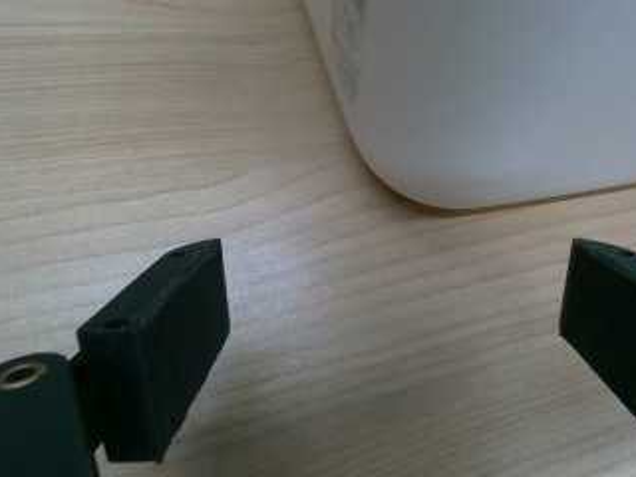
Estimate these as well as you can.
spatial distance the bin located at x=545, y=98 to the point at x=70, y=330: 13.2 centimeters
closer to camera (the bin located at x=545, y=98 vs the point at x=193, y=134): The bin located at x=545, y=98
distance camera to the point at x=607, y=436: 11.0 centimeters
lens-to-point at x=458, y=130 distance: 10.2 centimeters
lens-to-point at x=183, y=239 distance: 13.3 centimeters
